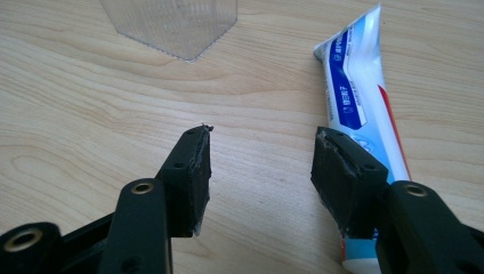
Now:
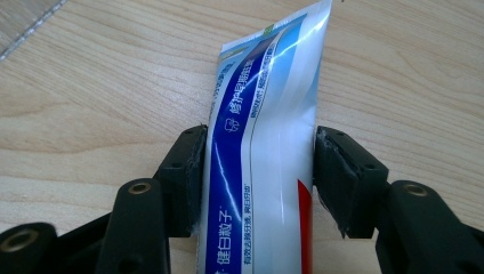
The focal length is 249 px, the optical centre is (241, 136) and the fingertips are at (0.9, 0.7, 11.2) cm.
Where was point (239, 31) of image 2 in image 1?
[322, 39]
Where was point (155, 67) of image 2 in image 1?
[278, 57]
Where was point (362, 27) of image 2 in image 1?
[401, 34]
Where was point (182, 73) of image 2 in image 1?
[294, 59]
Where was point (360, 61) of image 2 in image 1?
[403, 50]
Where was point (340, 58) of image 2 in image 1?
[390, 49]
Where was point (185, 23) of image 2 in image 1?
[290, 38]
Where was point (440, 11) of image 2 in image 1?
[453, 23]
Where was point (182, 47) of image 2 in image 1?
[290, 48]
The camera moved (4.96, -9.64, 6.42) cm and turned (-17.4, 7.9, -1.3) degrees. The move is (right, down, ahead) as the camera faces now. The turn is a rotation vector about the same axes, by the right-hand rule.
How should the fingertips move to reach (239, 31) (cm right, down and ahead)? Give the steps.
In image 1: (322, 39)
Lens distortion: small
Without the rotation = (322, 39) rotated by (17.4, -7.9, 1.3) degrees = (300, -55)
Parallax in y = -55 − 31 = -86 px
Pixels from centre = -55 − 136 = -191 px
Depth = (focal length × move down − pixels from centre × move ahead) / parallax = (249 × (-9.64) − (-191) × 6.42) / (-86) = (-2400.36 − (-1226.22)) / (-86) = -1174.14 / (-86) = 13.7 cm
Right of the camera = (x − centre x) × depth / focal length = (239 − 241) × 13.7 / 249 = -0.1 cm
Down from the camera = (y − centre y) × depth / focal length = (31 − 136) × 13.7 / 249 = -5.8 cm
From the fingertips = (right, down, depth) − fingertips = (-0.1, -5.8, 13.7) − (0.9, 0.7, 11.2) = (-1.0, -6.5, 2.5) cm
Would the fingertips close on that exact spot? no
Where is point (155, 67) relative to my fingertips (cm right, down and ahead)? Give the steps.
In image 1: (278, 57)
Lens distortion: small
Without the rotation = (278, 57) rotated by (17.4, -7.9, 1.3) degrees = (249, -36)
Parallax in y = -36 − 67 = -103 px
Pixels from centre = -36 − 136 = -172 px
Depth = (focal length × move down − pixels from centre × move ahead) / parallax = (249 × (-9.64) − (-172) × 6.42) / (-103) = (-2400.36 − (-1104.24)) / (-103) = -1296.12 / (-103) = 12.6 cm
Right of the camera = (x − centre x) × depth / focal length = (155 − 241) × 12.6 / 249 = -4.4 cm
Down from the camera = (y − centre y) × depth / focal length = (67 − 136) × 12.6 / 249 = -3.5 cm
From the fingertips = (right, down, depth) − fingertips = (-4.4, -3.5, 12.6) − (0.9, 0.7, 11.2) = (-5.3, -4.2, 1.4) cm
Would the fingertips close on that exact spot? no
